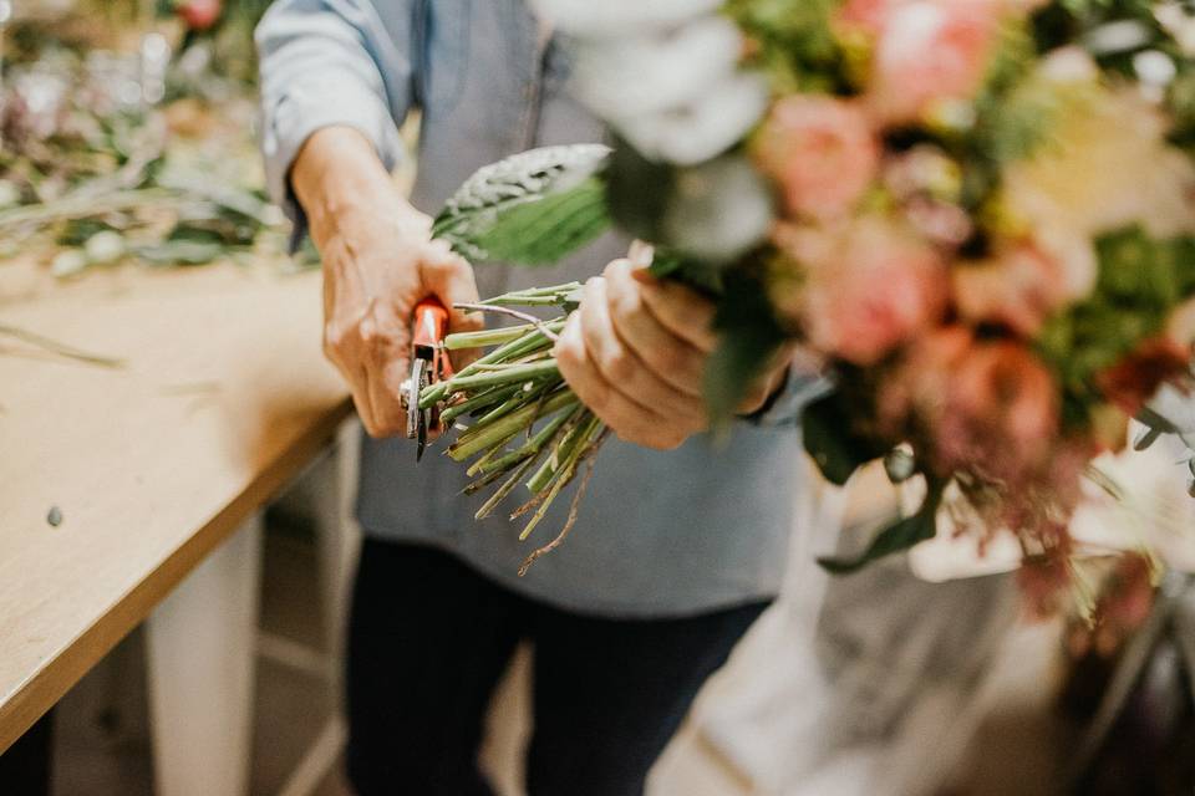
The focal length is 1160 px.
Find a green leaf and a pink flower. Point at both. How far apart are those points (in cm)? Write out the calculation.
Green leaf: at (529, 207), depth ≈ 52.6 cm
Pink flower: at (975, 406), depth ≈ 39.4 cm
Difference across the image ≈ 18.2 cm
Depth difference = 52.6 - 39.4 = 13.2 cm
Distance = sqrt(difference across the image^2 + depth difference^2) = sqrt(18.2^2 + 13.2^2) = 22.5 cm
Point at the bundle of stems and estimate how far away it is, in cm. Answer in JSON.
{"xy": [519, 412], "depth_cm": 59.9}
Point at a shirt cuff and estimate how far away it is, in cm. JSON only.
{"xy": [314, 118], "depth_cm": 74.3}
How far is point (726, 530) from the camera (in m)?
0.822
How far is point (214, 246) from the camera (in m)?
1.012
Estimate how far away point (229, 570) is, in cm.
91.0
